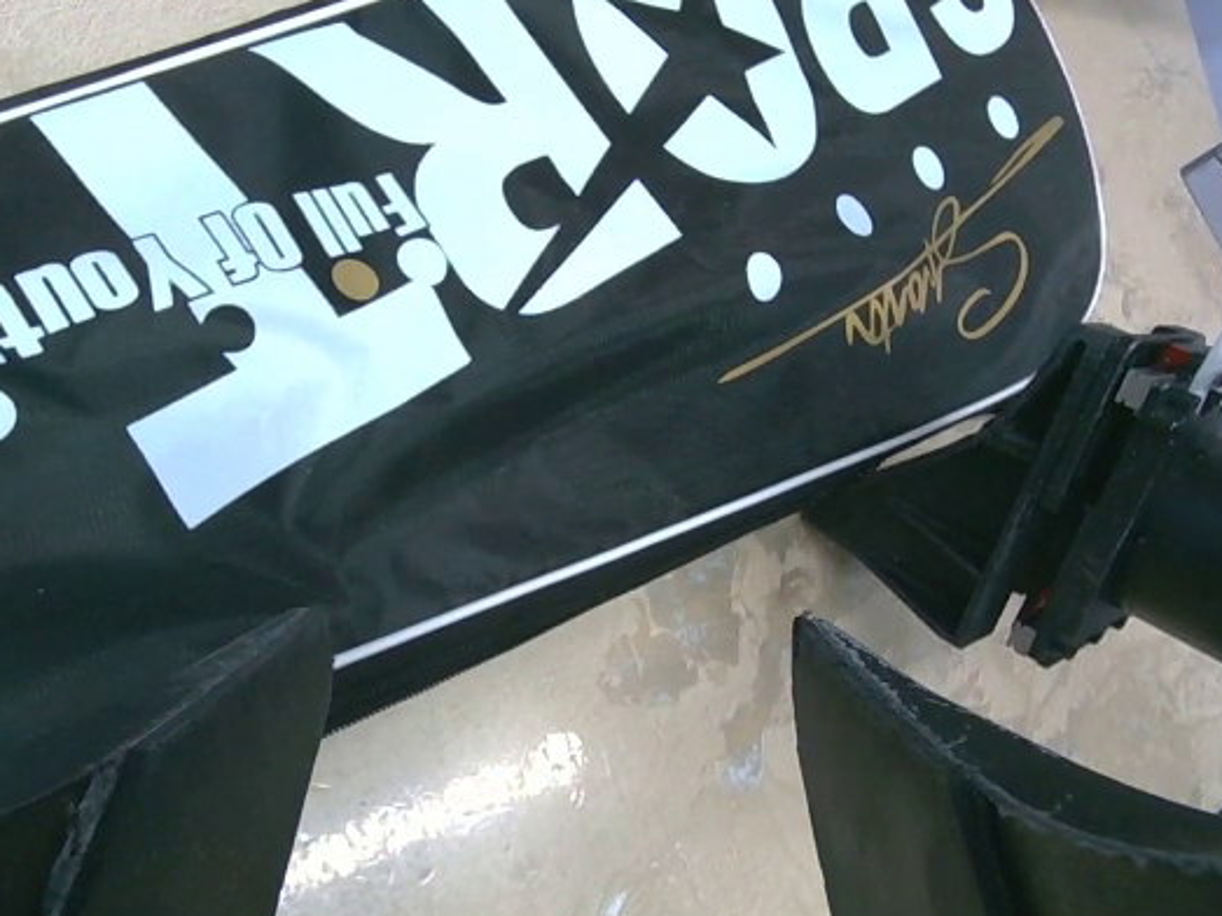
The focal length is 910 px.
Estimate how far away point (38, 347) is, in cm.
18.0
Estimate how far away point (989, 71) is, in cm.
39.6
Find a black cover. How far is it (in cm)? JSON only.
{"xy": [424, 302], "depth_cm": 22.9}
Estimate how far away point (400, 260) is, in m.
0.227
